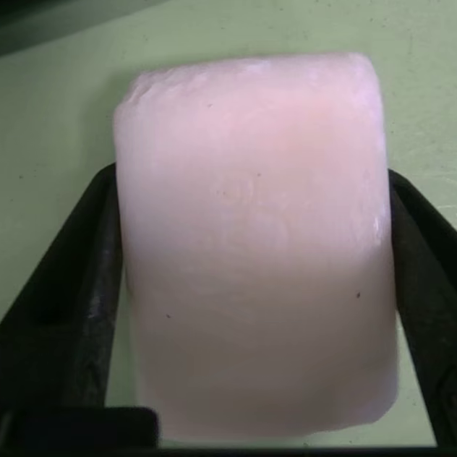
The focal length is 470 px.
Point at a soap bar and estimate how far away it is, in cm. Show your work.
Pixel: (253, 181)
Edges: (124, 259), (389, 237)
Size in pixels = √((389 − 124)² + (259 − 237)²) = 266 px
Actual size ≈ 5.6 cm
Depth = focal length × actual size ÷ size in pixels = 470 × 5.6 ÷ 266 = 9.9 cm
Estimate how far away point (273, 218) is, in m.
0.093
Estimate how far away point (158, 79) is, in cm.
9.7
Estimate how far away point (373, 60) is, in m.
0.121
